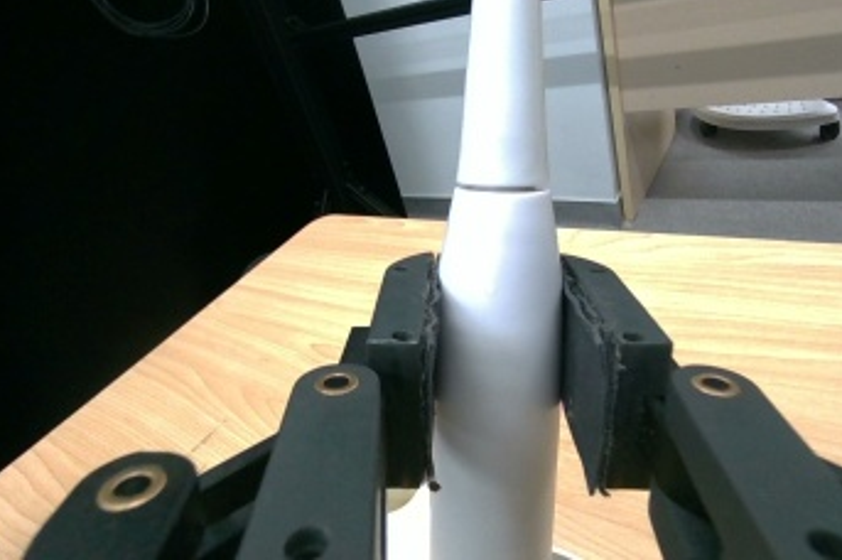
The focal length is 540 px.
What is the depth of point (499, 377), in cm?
9.0
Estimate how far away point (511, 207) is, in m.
0.087
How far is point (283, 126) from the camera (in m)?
1.459
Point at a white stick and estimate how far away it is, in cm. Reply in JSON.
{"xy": [499, 256], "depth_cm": 8.8}
